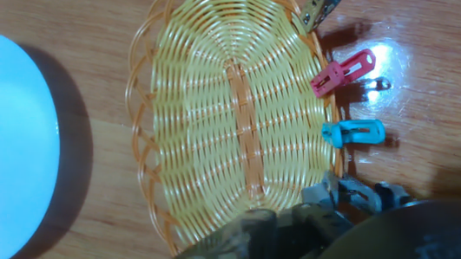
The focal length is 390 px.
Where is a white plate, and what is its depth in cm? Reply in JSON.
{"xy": [29, 139], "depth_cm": 35.3}
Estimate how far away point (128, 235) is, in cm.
32.5
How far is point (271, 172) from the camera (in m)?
0.279
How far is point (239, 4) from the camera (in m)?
0.281
